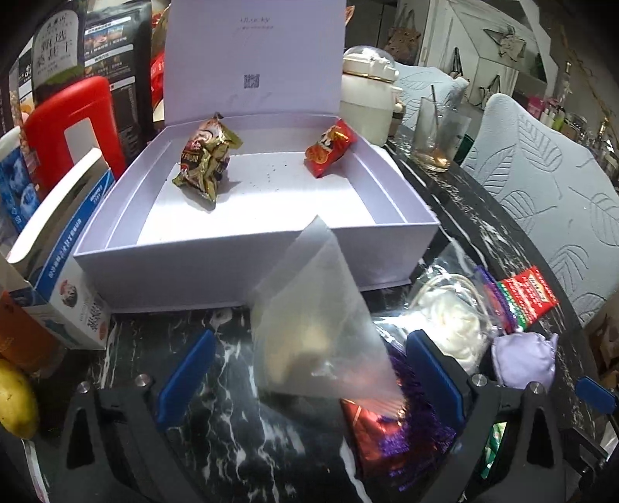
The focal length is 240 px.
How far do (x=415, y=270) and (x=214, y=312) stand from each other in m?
0.153

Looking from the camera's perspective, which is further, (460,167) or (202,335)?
(460,167)

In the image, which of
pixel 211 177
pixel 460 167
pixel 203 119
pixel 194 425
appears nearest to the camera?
pixel 194 425

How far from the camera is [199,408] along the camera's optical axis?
0.099m

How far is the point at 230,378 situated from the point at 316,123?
287 millimetres

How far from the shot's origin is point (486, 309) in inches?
5.62

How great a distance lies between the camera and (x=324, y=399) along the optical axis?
0.365ft

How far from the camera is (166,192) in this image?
21.4cm

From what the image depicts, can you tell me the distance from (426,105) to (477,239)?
0.699 ft

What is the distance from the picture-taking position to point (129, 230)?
5.97 inches

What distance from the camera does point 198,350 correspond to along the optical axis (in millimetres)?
89

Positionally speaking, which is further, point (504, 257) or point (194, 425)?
point (504, 257)

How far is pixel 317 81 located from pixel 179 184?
0.670 ft

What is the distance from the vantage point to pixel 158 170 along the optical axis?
8.17 inches

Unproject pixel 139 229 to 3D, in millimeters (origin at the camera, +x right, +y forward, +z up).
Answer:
(-150, 170, 28)

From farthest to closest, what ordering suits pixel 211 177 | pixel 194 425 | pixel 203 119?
pixel 203 119 → pixel 211 177 → pixel 194 425

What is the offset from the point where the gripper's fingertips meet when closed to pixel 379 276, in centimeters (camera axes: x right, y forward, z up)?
(4.7, 2.1, 2.5)

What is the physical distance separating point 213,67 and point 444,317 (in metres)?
0.333

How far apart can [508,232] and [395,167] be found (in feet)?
0.625

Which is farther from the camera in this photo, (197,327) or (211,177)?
(211,177)

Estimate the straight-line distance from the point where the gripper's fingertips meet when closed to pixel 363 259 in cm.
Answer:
4.8

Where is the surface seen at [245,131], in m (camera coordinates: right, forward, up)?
(-0.078, 0.253, 0.160)

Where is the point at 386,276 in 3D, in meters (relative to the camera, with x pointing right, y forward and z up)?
(0.052, 0.154, -0.010)

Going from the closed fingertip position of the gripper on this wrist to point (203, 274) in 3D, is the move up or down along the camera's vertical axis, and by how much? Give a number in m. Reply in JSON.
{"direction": "up", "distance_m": 0.028}

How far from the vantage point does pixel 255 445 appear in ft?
0.298

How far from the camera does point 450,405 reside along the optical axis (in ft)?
0.199

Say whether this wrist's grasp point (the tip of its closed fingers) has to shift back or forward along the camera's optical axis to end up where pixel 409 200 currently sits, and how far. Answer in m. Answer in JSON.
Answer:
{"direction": "forward", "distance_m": 0.025}
